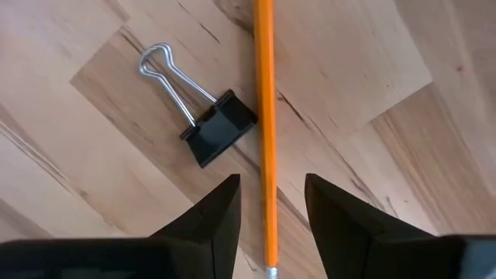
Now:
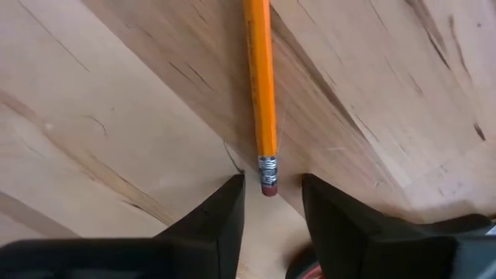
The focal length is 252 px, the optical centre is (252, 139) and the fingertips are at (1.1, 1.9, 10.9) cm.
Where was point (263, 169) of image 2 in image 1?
[269, 274]
